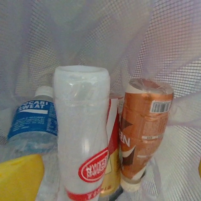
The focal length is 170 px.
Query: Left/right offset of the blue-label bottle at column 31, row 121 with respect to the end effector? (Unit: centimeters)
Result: left by 10.5cm
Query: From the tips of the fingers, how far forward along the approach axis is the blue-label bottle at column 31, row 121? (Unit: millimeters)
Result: approximately 96mm
